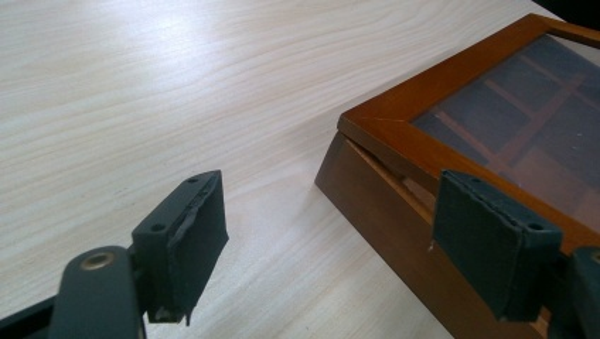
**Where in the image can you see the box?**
<396, 205>

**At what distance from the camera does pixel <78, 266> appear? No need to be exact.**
about 0.06 m

